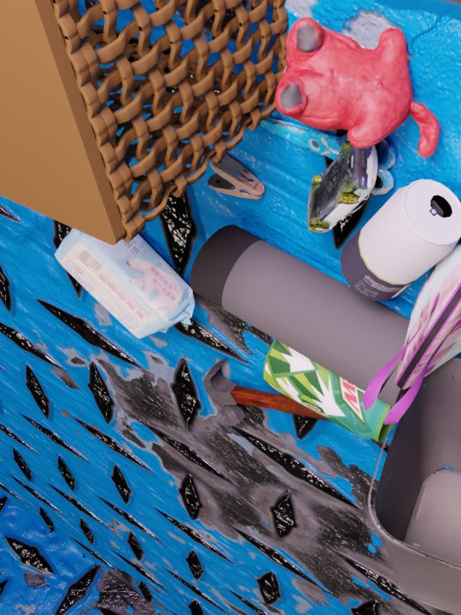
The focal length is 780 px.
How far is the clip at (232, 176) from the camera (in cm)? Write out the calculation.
Endpoints: (210, 163), (258, 199)
Real size ≈ 5.8 cm
Size in the image = √((258 - 210)² + (199 - 163)²) = 60 px
Depth = focal length · real size / size in the image = 780 · 5.8 / 60 = 75.4 cm
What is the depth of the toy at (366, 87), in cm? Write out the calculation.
Endpoints: (274, 101), (439, 124)
Real size ≈ 12.4 cm
Size in the image = √((439 - 274)² + (124 - 101)²) = 167 px
Depth = focal length · real size / size in the image = 780 · 12.4 / 167 = 57.9 cm
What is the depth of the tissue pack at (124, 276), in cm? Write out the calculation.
Endpoints: (74, 228), (171, 326)
Real size ≈ 17.0 cm
Size in the image = √((171 - 74)² + (326 - 228)²) = 138 px
Depth = focal length · real size / size in the image = 780 · 17.0 / 138 = 96.1 cm
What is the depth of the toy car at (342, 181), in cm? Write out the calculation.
Endpoints: (376, 149), (308, 228)
Real size ≈ 8.7 cm
Size in the image = √((376 - 308)² + (228 - 149)²) = 104 px
Depth = focal length · real size / size in the image = 780 · 8.7 / 104 = 65.2 cm
